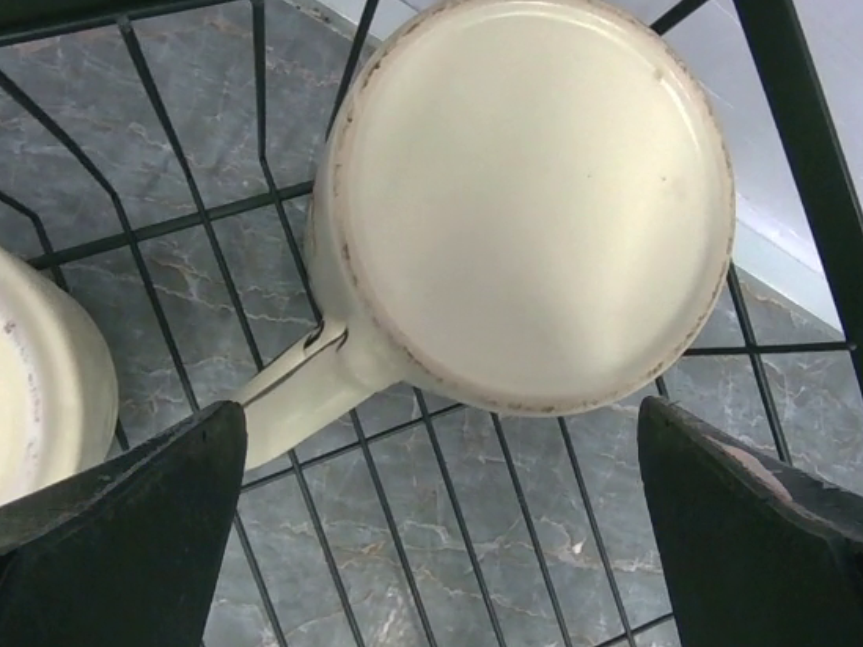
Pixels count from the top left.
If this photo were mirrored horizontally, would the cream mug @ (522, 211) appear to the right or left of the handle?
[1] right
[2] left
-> 2
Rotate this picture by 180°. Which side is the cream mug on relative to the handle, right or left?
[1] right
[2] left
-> 2
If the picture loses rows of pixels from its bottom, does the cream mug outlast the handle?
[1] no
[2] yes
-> 2
